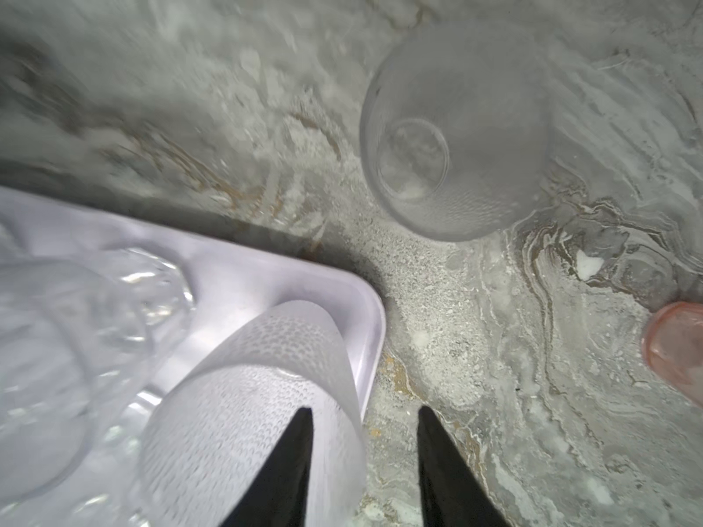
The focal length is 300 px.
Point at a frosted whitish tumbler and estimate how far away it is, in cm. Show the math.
Pixel: (454, 127)
Endpoints: (360, 138), (550, 125)
Size in pixels = √((550 − 360)² + (138 − 125)²) = 190 px
Real size ≈ 12.5 cm
Depth = focal length × real size ÷ size in pixels = 300 × 12.5 ÷ 190 = 19.7 cm
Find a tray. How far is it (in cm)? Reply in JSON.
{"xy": [240, 279], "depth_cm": 18.7}
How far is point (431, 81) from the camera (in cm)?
18.3
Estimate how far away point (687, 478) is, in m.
0.247
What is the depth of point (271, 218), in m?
0.186
